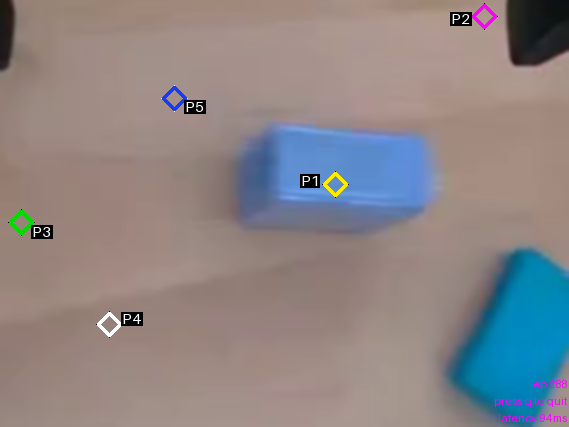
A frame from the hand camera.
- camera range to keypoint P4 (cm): 25.1
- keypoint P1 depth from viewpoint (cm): 23.5
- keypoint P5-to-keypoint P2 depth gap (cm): 5.2
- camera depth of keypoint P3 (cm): 24.8
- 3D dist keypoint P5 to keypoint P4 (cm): 8.4
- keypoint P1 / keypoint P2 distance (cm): 14.1
